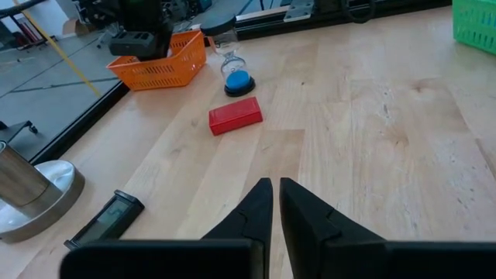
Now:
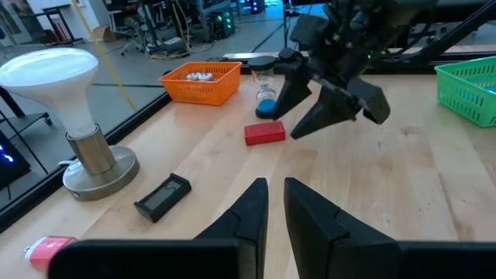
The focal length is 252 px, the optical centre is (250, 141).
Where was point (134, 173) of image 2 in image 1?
[76, 195]
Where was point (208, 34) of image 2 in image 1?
[184, 10]
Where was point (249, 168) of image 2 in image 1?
[218, 167]
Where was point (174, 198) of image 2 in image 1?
[120, 225]
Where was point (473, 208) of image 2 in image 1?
out of view
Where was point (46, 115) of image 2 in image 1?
[29, 123]
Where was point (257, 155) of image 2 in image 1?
[228, 147]
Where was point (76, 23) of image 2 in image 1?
[44, 20]
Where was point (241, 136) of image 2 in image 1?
[206, 124]
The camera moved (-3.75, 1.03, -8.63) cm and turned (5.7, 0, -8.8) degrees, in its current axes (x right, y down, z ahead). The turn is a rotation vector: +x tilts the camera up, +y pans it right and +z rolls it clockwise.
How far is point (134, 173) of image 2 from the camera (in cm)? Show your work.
In image 1: (76, 195)
Lens distortion: small
Without the rotation = (76, 195) rotated by (-5.7, 0, 8.8) degrees = (64, 194)
Disparity in x = 64 - 134 = -70 px
Pixels from centre = 64 - 250 = -186 px
Depth = (focal length · move right - pixels from centre · move ahead) / disparity = (252 · (-3.75) - (-186) · (-8.63)) / (-70) = (-945 - 1605.18) / (-70) = -2550.18 / (-70) = 36.4 cm
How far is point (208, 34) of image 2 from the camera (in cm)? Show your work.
In image 1: (184, 10)
Lens distortion: small
Without the rotation = (184, 10) rotated by (-5.7, 0, 8.8) degrees = (205, 32)
Disparity in x = 205 - 208 = -3 px, too small to triangulate
Depth by eye ≈ 423.9 cm
